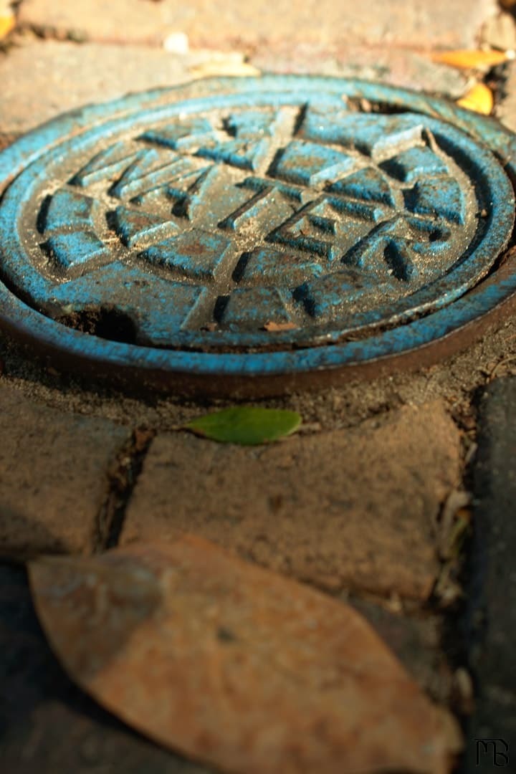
depth of the green leaf at pixel (245, 425)
Options: 83.6 cm | 21.8 cm | 42.7 cm
42.7 cm
How far would I have to move to get from the green leaf at pixel (245, 425) to the paving brick at pixel (312, 500) in a straight line?
Options: 2.5 cm | 6.1 cm | 3.9 cm | 9.6 cm
3.9 cm
What is the direct line distance between the surface at (258, 517) and the surface at (293, 297)?
Options: 4.7 cm | 9.5 cm
9.5 cm
What's the z-distance of the paving brick at pixel (312, 500) from the camera?
Options: 28.0 cm | 40.5 cm | 58.6 cm
40.5 cm
Check: the surface at (293, 297) nearer than 36 cm to camera?
Options: Yes | No
No
What depth would a depth sensor at the camera report for the surface at (276, 552)?
Options: 84.1 cm | 57.3 cm | 26.6 cm | 39.0 cm
39.0 cm
Please give distance of the surface at (507, 517) from the surface at (276, 552).
Options: 15.7 cm | 7.4 cm
7.4 cm
